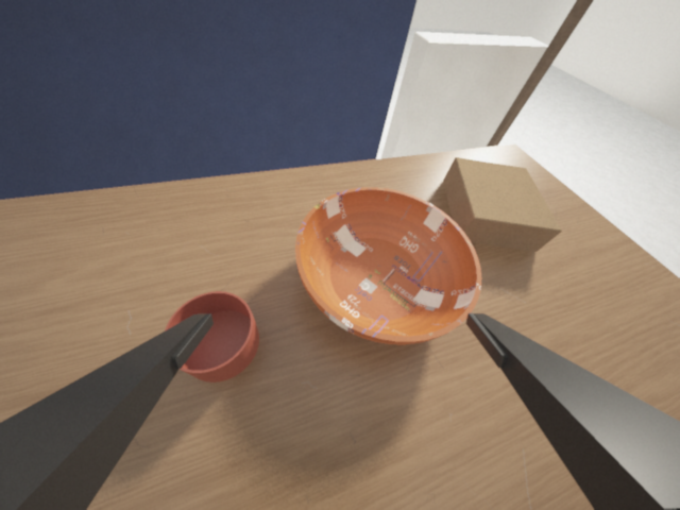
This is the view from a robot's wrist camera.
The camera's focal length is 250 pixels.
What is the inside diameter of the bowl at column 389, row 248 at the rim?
114 millimetres
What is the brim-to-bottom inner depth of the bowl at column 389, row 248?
33 millimetres
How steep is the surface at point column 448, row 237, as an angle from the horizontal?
72 degrees
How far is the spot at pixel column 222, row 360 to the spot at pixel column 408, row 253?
151 millimetres
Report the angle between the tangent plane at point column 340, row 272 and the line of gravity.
90 degrees
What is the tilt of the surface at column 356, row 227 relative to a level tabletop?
42 degrees
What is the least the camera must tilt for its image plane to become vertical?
54 degrees
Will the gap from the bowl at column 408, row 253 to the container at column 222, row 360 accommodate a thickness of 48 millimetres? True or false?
false
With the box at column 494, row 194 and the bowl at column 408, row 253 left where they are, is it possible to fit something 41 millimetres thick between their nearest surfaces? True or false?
false
